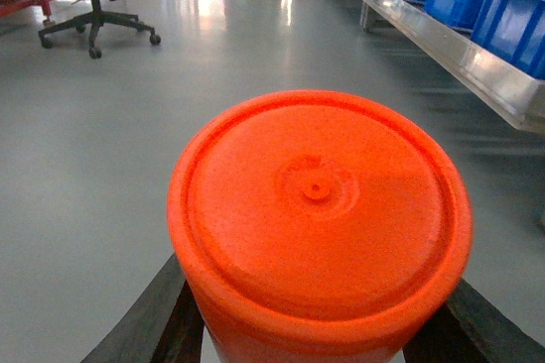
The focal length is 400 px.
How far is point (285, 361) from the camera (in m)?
0.063
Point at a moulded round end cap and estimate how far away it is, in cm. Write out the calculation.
Location: (318, 227)
Edges: (171, 238), (472, 238)
Size in pixels = 472 − 171 = 301 px
Physical size ≈ 4.7 cm
Distance = focal length × physical size / size in pixels = 400 × 4.7 / 301 = 6.2 cm
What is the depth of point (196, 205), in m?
0.063
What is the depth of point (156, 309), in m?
0.070
